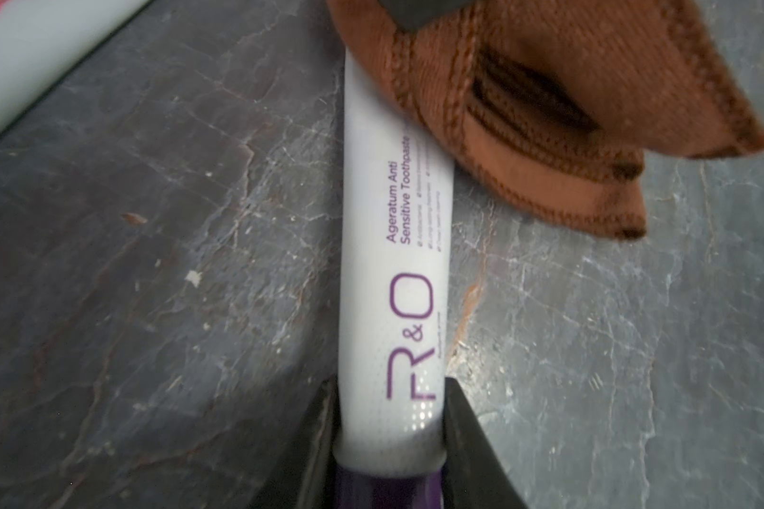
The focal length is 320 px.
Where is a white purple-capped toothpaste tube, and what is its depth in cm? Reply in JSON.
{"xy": [398, 203], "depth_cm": 9.7}
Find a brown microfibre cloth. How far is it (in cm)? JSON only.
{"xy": [575, 72], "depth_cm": 8.2}
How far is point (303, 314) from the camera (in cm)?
10.4
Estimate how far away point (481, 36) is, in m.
0.09
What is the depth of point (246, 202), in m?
0.11
